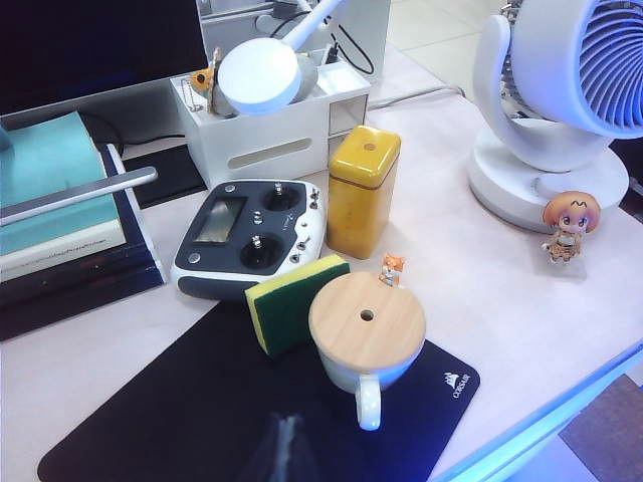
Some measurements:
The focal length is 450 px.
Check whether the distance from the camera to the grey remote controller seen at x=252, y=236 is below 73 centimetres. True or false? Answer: true
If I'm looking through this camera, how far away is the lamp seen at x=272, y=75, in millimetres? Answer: About 365 millimetres.
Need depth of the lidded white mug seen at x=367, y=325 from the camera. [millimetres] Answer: Around 398 millimetres.
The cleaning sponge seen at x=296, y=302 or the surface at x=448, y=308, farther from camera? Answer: The surface at x=448, y=308.
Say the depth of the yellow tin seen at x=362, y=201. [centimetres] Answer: Around 49.5 centimetres.
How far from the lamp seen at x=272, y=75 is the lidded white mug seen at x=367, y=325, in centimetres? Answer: ~22.3 centimetres
